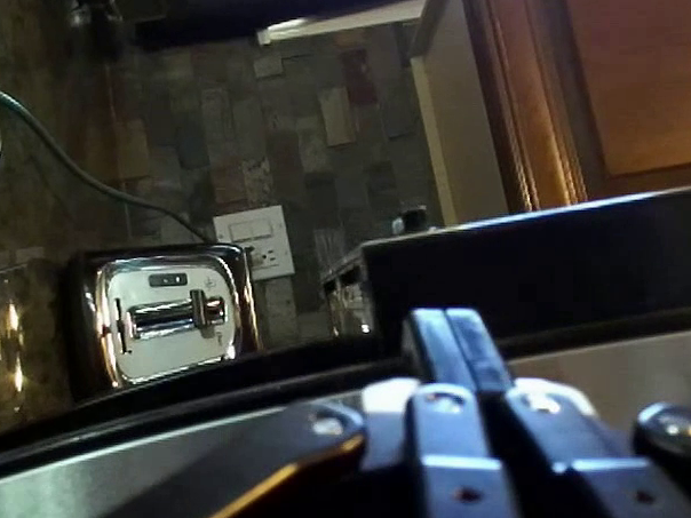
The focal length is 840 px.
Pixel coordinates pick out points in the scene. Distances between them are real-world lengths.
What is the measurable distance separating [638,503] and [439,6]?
1146mm

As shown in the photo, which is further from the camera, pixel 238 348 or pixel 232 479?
pixel 238 348

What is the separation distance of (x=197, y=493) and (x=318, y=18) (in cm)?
136.0

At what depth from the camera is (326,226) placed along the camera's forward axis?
4.396 ft

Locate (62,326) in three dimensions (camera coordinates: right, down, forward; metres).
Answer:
(-0.270, 0.064, 0.781)

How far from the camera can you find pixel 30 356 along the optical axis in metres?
0.663

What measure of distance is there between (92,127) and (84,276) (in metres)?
0.436

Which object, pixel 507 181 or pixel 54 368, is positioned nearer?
pixel 54 368

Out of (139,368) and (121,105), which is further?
(121,105)

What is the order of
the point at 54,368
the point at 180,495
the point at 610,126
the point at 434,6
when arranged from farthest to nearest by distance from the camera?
the point at 434,6, the point at 610,126, the point at 54,368, the point at 180,495

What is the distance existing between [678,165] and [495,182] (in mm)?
202

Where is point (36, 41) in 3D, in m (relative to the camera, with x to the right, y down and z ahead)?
(-0.331, -0.233, 0.881)

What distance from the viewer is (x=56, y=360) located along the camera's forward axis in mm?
744

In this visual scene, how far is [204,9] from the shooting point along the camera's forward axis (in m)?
1.315

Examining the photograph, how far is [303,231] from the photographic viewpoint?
1.336m

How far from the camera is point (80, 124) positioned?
107.5cm

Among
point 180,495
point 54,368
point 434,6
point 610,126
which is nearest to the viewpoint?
point 180,495

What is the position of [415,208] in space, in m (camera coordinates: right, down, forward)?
(0.110, -0.080, 1.356)

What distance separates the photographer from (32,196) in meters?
0.753

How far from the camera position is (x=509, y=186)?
0.986 meters

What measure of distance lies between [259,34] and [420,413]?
4.351 feet

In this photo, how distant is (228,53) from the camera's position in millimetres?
1388

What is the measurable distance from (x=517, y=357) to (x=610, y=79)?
90.0 centimetres
